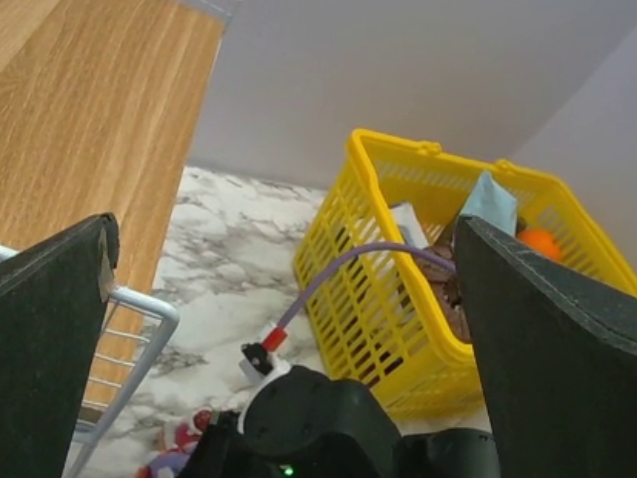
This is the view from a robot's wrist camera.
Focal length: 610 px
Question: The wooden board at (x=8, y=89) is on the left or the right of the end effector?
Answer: left

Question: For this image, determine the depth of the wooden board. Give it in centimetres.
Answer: 27.4

